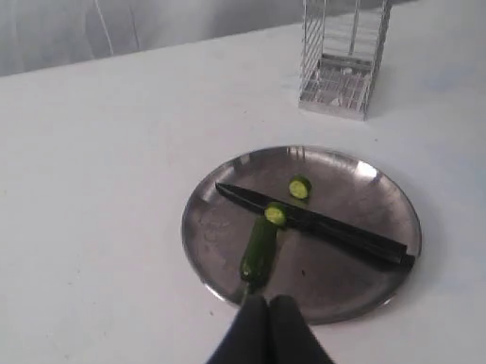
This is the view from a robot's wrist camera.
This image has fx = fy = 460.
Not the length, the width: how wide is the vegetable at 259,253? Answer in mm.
32 mm
